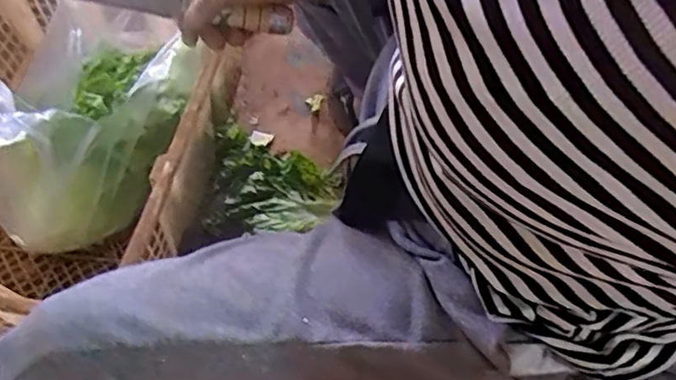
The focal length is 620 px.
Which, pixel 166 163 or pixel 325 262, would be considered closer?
pixel 325 262

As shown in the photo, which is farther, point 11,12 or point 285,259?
point 11,12

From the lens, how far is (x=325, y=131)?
34.65 inches

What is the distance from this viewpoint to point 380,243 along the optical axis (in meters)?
0.434

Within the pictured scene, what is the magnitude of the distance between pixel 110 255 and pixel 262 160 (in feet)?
0.839

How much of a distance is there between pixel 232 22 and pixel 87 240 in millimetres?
312

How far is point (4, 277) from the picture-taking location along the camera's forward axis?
27.45 inches

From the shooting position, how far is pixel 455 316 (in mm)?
396

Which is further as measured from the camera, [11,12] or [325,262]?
[11,12]

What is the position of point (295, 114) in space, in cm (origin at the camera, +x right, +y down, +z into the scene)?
(-6.2, -11.0, 94.0)

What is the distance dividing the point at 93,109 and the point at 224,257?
32.2 cm

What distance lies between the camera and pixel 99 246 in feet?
2.326

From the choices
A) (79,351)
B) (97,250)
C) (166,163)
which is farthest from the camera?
(97,250)

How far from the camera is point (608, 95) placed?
182mm

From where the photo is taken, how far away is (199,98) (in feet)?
2.053

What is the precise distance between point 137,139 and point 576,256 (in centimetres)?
46.9

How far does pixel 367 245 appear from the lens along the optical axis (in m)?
0.435

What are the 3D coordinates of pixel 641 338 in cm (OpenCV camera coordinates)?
(20.1, 9.8, 39.2)

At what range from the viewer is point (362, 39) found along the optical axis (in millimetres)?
609

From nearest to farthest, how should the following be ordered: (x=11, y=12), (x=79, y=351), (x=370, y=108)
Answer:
(x=79, y=351) < (x=370, y=108) < (x=11, y=12)

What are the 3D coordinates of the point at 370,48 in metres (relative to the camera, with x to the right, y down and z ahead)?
(0.032, -0.134, 0.604)

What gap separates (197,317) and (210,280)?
0.028m

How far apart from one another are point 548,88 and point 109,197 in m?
0.550
